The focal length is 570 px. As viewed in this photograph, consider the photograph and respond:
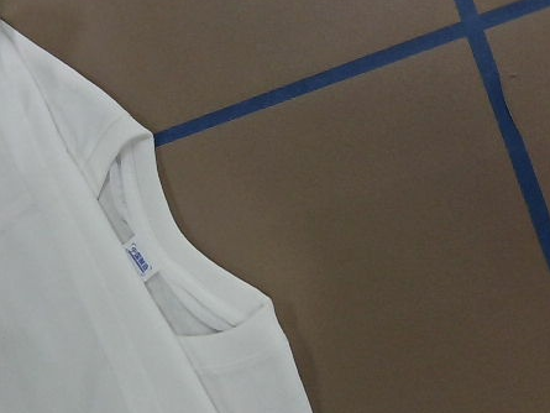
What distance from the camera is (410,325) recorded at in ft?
1.145

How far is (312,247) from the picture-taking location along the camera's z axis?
0.366 m

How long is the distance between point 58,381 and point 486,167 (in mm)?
316

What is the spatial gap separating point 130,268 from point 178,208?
0.053 m

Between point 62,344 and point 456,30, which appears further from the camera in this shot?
point 62,344

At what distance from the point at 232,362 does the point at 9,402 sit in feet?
0.568

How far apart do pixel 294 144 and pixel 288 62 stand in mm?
55

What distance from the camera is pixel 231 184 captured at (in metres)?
0.382

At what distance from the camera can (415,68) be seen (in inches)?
14.07

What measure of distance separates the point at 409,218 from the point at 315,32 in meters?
0.135

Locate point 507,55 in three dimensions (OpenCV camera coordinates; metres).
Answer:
(0.138, -0.090, 0.345)

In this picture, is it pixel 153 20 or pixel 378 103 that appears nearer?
pixel 378 103

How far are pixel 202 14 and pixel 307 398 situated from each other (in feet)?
0.871

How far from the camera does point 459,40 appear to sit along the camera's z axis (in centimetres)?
35.2

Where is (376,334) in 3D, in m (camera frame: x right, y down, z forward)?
(0.061, 0.077, 0.354)

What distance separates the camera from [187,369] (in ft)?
1.240

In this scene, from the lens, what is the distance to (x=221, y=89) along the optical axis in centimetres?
38.8

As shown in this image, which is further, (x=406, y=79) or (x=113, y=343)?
(x=113, y=343)

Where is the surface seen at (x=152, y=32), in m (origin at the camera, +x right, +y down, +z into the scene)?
(-0.088, -0.126, 0.403)

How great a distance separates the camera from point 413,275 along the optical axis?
35.0cm

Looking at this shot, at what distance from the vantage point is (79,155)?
403 mm
